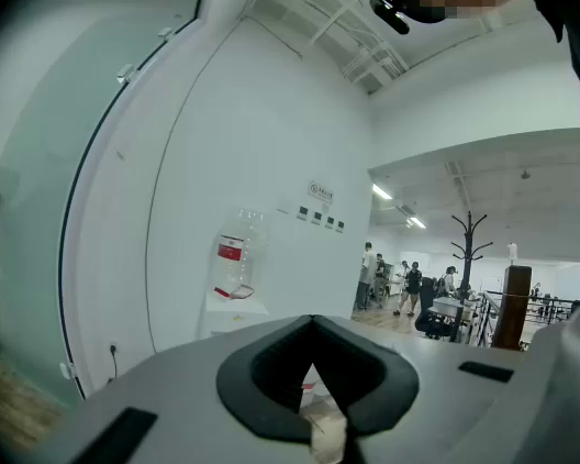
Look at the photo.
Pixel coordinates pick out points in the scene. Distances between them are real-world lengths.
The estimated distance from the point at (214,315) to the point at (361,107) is 232.3 centimetres.
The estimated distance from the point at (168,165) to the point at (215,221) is 40.1 centimetres.
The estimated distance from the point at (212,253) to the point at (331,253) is 85.9 centimetres.
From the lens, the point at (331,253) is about 128.7 centimetres away.
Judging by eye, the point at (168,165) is 76.9 centimetres from the camera.
